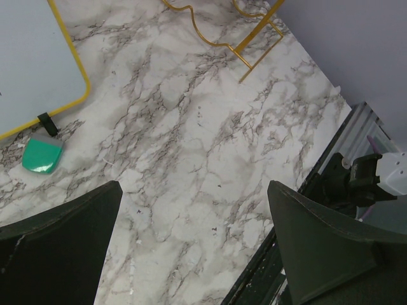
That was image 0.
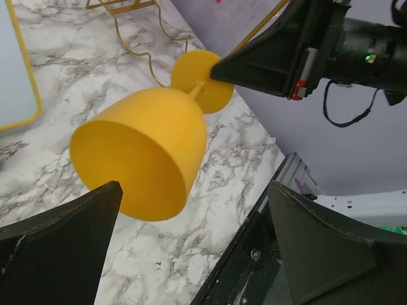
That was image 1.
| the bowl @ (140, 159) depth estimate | 0.149 m. |
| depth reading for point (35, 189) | 0.363 m. |
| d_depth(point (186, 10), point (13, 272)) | 0.691 m. |
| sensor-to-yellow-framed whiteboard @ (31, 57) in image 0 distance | 0.304 m. |
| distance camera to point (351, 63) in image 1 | 0.227 m. |
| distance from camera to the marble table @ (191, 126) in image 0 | 0.474 m. |
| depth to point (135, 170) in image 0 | 0.413 m. |
